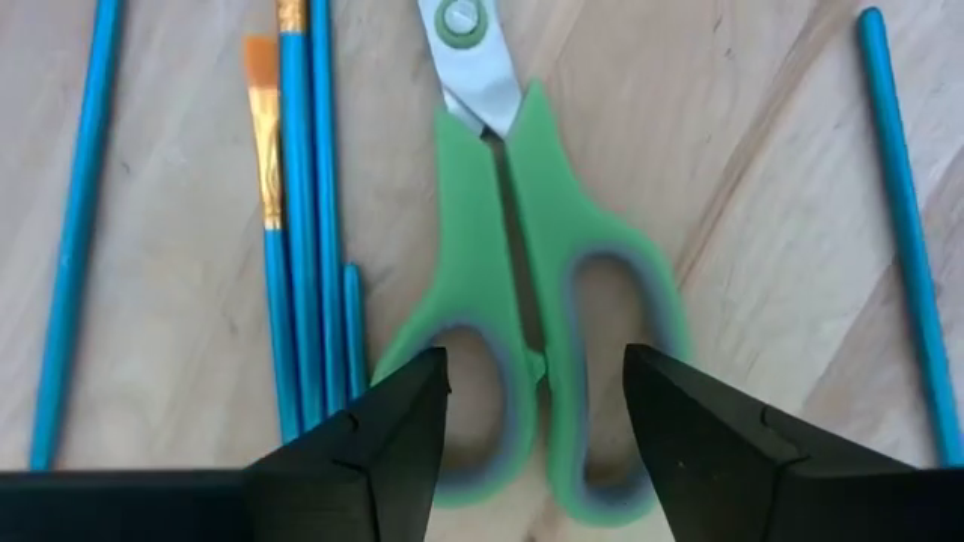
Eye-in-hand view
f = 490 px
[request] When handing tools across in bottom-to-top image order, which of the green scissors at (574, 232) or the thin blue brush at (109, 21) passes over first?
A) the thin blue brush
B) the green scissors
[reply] B
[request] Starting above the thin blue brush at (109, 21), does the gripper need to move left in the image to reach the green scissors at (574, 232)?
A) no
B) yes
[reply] A
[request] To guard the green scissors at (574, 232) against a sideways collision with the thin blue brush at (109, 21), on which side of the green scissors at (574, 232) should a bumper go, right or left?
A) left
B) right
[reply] A
